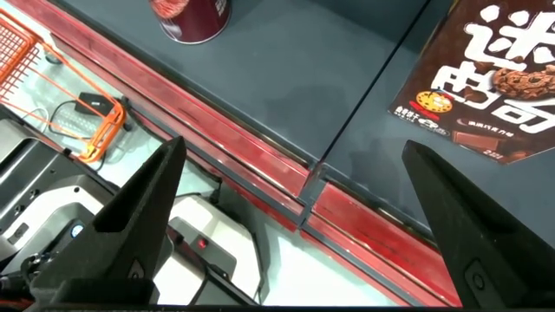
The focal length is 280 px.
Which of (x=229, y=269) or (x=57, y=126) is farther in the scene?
(x=57, y=126)

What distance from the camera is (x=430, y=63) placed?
172mm

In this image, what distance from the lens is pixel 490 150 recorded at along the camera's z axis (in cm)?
21.0

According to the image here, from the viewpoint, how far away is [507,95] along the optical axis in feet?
0.544

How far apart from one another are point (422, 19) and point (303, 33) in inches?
4.09

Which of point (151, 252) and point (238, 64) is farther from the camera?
point (238, 64)

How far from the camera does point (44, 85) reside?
1312 millimetres

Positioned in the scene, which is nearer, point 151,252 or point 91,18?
point 151,252

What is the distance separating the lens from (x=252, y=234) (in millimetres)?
935

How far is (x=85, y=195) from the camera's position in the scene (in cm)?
36.1

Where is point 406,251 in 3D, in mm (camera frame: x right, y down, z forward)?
(98, 73, 214)

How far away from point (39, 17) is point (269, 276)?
931mm

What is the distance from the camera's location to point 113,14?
0.886ft

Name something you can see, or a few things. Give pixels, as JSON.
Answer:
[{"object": "orange cart", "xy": [26, 53]}]

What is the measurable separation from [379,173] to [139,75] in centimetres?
23.5

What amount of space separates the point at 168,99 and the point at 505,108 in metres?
0.264

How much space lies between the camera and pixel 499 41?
14.3 centimetres

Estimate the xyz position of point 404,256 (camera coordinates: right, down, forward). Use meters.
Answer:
(0.098, 0.078, 0.217)
